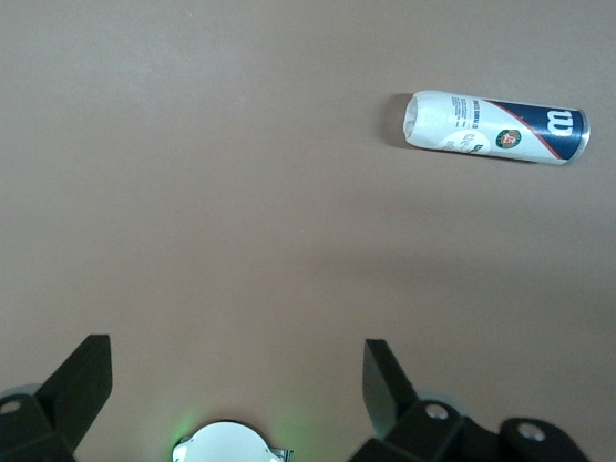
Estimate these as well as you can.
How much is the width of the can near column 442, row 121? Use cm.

6.9 centimeters

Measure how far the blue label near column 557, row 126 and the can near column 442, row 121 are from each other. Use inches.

5.7 inches

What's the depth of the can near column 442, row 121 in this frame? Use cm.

54.1 centimeters

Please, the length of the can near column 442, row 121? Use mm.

224 millimeters

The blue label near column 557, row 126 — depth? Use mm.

535 millimeters

